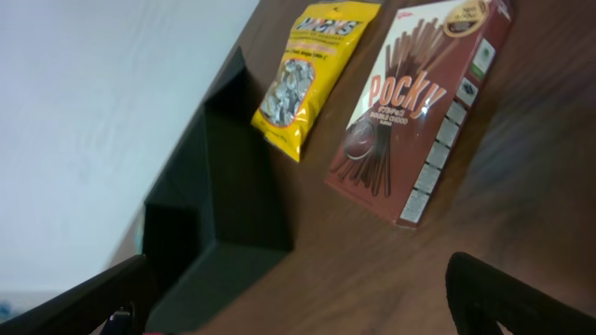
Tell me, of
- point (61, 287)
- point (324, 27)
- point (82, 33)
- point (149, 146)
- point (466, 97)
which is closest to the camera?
point (466, 97)

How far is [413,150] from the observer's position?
0.187 metres

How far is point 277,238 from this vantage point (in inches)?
11.02

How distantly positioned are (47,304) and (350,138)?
0.201 meters

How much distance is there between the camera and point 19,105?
1.970ft

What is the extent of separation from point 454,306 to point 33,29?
71.8 centimetres

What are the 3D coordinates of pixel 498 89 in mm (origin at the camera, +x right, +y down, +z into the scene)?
(122, -46, 180)

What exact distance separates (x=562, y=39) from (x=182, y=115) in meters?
0.657

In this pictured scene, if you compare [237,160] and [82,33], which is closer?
[237,160]

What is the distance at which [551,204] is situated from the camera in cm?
14.6

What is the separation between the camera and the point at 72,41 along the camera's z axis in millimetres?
543

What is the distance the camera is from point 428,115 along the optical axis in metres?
0.185

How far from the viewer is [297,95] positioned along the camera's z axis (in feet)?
1.034

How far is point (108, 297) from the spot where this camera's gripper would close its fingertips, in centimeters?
5.1

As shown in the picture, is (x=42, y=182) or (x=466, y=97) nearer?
(x=466, y=97)

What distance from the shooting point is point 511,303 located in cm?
6.6

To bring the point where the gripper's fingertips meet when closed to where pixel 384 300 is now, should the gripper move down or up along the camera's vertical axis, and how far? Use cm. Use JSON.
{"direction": "down", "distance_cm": 5.4}

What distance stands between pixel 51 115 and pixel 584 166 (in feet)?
2.678

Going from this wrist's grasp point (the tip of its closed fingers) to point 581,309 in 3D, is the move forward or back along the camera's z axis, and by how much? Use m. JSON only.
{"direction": "forward", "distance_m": 0.034}

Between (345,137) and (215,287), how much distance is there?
0.192m

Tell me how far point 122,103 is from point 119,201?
1.027 ft

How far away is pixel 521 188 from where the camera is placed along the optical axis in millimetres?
157

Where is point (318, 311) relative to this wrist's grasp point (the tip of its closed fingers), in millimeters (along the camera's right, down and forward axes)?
(18, 81, 145)

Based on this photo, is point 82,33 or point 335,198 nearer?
point 335,198

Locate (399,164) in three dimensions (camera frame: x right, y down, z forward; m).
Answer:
(0.066, -0.001, 0.192)

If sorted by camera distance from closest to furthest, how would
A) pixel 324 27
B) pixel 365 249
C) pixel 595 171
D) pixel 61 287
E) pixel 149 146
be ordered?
pixel 595 171, pixel 365 249, pixel 324 27, pixel 149 146, pixel 61 287

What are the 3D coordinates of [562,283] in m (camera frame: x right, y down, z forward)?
(0.121, 0.053, 0.136)
